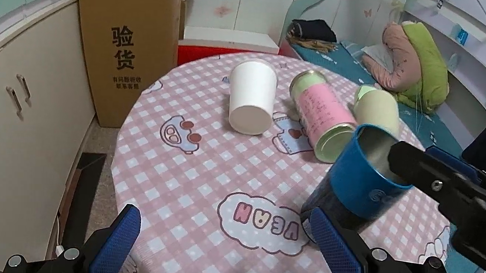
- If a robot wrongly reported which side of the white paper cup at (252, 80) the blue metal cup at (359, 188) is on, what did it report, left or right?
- Left.
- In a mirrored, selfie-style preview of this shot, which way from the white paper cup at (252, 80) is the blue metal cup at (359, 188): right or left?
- Left.
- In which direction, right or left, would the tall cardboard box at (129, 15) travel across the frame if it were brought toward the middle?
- Right.
